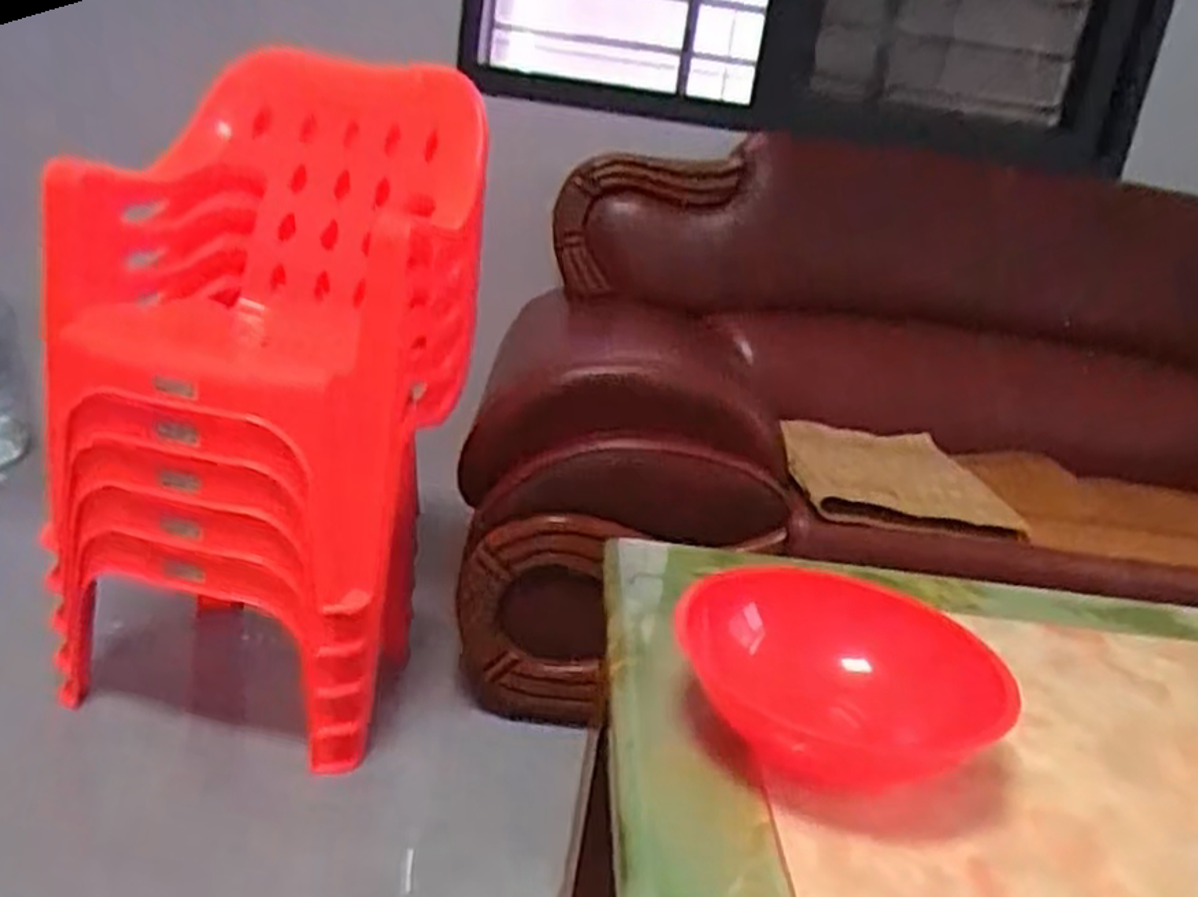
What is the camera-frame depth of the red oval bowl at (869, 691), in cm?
77.1
